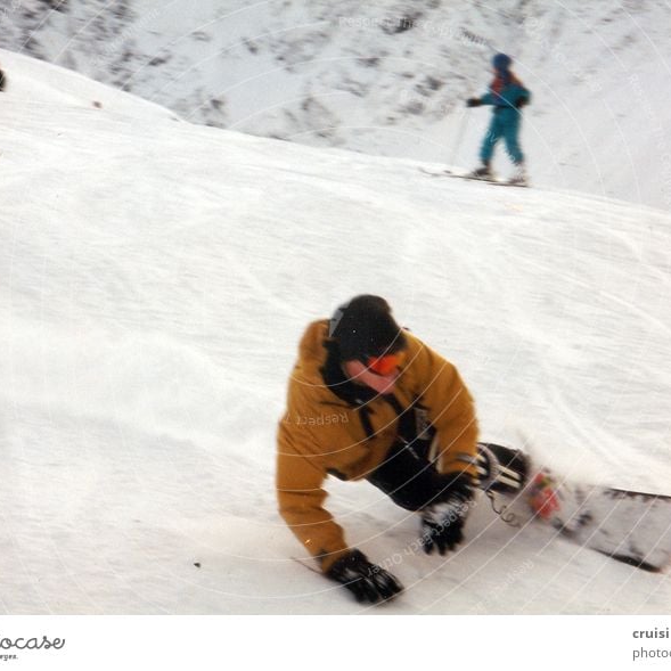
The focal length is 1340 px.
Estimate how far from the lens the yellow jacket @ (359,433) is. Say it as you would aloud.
four hundred eight centimetres
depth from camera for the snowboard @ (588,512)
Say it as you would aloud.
four hundred thirty-six centimetres
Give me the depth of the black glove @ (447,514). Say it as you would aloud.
four hundred sixteen centimetres
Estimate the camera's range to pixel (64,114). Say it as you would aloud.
four hundred thirty-five centimetres
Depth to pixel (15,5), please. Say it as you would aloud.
four hundred twenty-five centimetres
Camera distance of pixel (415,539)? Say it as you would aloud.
four hundred eighteen centimetres
